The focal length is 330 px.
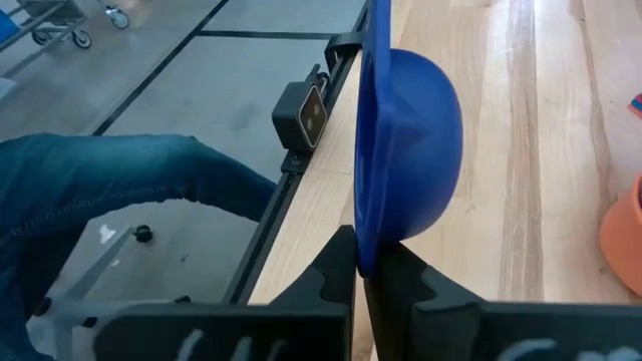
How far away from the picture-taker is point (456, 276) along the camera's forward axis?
0.217 m

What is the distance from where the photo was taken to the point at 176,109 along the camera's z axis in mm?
1884

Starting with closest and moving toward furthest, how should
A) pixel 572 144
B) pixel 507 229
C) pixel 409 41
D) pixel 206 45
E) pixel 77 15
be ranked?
pixel 507 229 < pixel 572 144 < pixel 409 41 < pixel 206 45 < pixel 77 15

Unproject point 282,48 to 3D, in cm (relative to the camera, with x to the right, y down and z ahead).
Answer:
(-25.4, -85.0, 205.2)

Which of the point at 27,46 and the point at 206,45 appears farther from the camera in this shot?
the point at 27,46

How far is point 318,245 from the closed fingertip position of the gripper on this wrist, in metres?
0.145

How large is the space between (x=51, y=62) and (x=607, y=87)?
3442 mm

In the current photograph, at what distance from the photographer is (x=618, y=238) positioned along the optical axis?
186 millimetres

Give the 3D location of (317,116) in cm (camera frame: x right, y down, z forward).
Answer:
(-0.5, -6.0, 29.5)

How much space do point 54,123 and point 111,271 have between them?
4.499 feet

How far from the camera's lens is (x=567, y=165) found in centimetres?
24.8

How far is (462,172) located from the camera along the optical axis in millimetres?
262

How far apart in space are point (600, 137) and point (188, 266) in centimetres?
126.4

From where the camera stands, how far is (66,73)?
2.410 metres

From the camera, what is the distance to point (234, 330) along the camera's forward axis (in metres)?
0.036

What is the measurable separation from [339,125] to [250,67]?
6.069ft

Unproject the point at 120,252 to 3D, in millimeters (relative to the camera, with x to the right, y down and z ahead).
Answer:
(-827, 284, 1322)

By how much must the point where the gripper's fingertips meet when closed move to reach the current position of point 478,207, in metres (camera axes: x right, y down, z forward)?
(0.107, 0.000, 0.133)

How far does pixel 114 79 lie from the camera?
2.234m

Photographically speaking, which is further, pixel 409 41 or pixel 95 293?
pixel 95 293

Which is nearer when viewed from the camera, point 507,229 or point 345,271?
point 345,271

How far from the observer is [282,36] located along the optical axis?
2146 mm

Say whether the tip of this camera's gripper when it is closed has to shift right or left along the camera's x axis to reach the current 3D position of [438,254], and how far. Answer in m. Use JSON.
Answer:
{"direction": "right", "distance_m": 0.071}

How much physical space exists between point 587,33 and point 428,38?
0.509ft

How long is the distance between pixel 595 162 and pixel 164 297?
128.4cm

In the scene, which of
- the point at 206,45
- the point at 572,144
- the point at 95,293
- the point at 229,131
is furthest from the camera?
the point at 206,45

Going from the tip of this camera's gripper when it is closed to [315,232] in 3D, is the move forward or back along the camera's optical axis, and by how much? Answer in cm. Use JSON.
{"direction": "forward", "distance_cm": 14.8}
